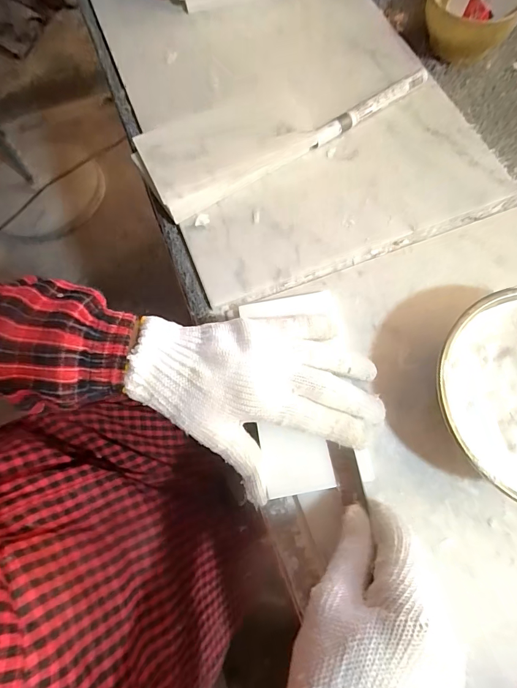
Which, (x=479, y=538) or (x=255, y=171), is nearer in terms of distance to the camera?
(x=479, y=538)

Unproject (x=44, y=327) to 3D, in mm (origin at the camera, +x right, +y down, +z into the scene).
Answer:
(-129, -10, 242)

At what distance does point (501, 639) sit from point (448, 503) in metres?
0.083

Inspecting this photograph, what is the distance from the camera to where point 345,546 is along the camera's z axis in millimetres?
230

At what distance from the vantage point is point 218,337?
268mm

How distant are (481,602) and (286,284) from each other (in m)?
0.265

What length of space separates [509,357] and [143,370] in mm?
238

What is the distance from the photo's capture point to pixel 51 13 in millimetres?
1680

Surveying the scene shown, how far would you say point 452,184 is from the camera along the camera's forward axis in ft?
1.169

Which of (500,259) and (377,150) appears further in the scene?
(377,150)

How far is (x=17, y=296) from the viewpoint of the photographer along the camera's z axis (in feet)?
0.800

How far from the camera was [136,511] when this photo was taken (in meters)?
0.364

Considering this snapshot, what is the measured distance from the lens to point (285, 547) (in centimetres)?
27.4

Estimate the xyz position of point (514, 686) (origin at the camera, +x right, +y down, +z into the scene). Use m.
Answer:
(0.157, 0.211, 0.225)

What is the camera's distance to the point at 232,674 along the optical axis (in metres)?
0.955

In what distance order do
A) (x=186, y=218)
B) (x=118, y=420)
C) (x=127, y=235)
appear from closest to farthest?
(x=186, y=218), (x=118, y=420), (x=127, y=235)

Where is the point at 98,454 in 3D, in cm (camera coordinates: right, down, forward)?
(-16.2, 11.3, 40.2)

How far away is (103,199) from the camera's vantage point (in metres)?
1.395

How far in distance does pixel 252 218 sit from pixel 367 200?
0.105 metres

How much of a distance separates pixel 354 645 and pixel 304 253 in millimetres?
274

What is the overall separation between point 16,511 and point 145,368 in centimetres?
16.2

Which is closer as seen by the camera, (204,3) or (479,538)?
(479,538)

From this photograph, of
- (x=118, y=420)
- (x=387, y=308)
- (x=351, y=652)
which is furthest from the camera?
(x=118, y=420)
